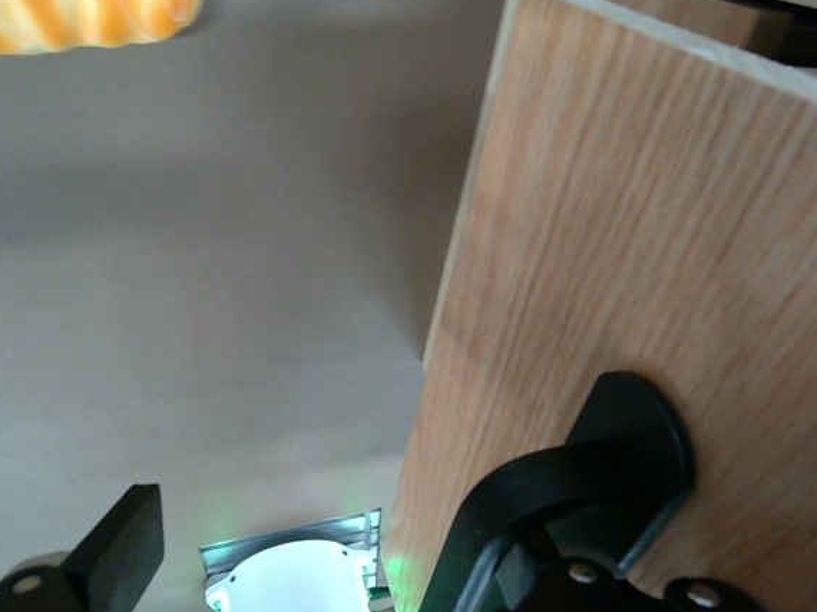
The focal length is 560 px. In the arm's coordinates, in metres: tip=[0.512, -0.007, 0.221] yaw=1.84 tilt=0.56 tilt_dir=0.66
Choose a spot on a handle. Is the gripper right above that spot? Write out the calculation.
Handle: pixel (624, 436)
Where the gripper would land: (253, 146)
Gap right in the image ≈ 0.072 m
Gap up in the image ≈ 0.028 m (measured parallel to the ground, though from here the point appears below the landing spot)
Image right, in the arm's axes = (cos(yaw), sin(yaw)) = (cos(1.84), sin(1.84)) = (-0.266, 0.964)
Image up, in the arm's axes = (-sin(yaw), cos(yaw)) = (-0.964, -0.266)
Move = gap right × image right + gap up × image up = 0.072 × (-0.266, 0.964) + 0.028 × (-0.964, -0.266) = (-0.046, 0.062) m
Target = tip + move = (0.512, -0.007) + (-0.046, 0.062) = (0.466, 0.055) m
Length of the move = √((-0.046)² + 0.062²) = 0.077 m
Lined up (within 0.02 m)? 0.077 ≥ 0.02, so no
